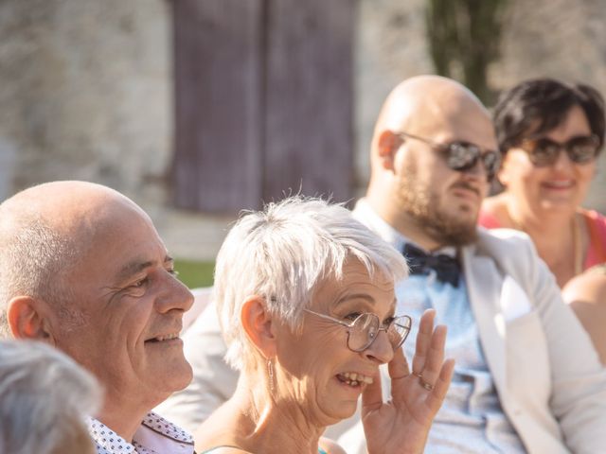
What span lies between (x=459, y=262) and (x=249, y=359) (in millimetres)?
1937

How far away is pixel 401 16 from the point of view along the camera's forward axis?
50.2 ft

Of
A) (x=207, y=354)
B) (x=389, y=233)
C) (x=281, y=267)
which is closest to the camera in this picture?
(x=281, y=267)

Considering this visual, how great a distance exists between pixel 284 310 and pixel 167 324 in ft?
1.47

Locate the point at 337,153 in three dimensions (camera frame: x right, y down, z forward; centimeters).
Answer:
(32, -67, 1582)

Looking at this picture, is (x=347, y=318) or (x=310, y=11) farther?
(x=310, y=11)

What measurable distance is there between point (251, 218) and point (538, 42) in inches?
447

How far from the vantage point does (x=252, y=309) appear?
3.80 metres

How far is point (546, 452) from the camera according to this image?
5.07 meters

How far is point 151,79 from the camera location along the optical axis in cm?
1606

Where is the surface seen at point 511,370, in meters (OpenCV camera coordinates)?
(0.63, 0.44, 5.26)

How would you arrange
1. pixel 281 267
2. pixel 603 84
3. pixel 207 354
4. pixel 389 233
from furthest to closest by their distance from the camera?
pixel 603 84 → pixel 389 233 → pixel 207 354 → pixel 281 267

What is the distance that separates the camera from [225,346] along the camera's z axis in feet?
15.5

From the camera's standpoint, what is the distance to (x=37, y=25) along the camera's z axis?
16.4m

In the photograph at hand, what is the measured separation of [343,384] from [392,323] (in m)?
0.23

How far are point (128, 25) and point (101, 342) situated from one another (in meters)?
13.0

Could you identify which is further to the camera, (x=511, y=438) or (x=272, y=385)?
(x=511, y=438)

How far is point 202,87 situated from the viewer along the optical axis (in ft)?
52.8

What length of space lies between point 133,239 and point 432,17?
11877 millimetres

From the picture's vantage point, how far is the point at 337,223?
3897mm

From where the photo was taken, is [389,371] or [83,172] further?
[83,172]

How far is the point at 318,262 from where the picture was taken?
149 inches

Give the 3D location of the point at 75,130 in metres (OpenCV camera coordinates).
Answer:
(-2.17, -0.93, 16.53)
